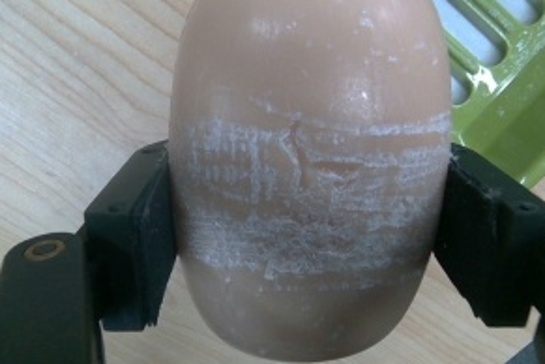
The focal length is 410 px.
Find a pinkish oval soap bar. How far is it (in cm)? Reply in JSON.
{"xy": [309, 124], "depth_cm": 6.8}
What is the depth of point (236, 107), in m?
0.07
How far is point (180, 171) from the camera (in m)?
0.08
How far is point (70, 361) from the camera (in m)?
0.05
